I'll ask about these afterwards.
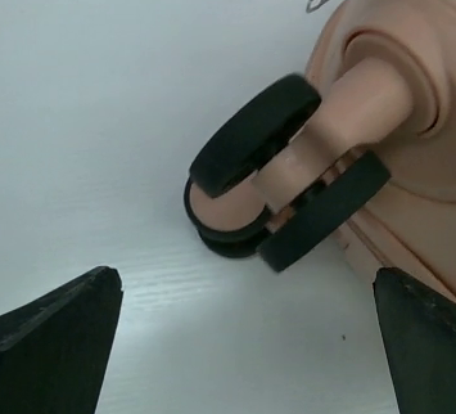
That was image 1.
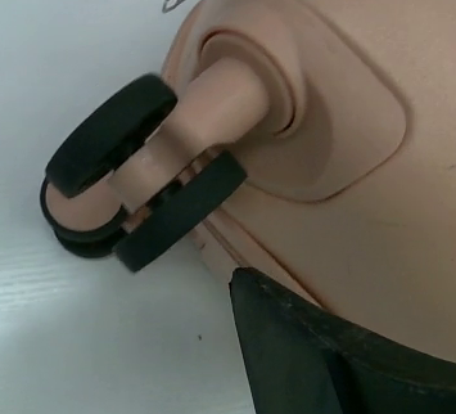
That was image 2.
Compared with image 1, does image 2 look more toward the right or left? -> Right
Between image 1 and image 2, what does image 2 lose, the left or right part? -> Left
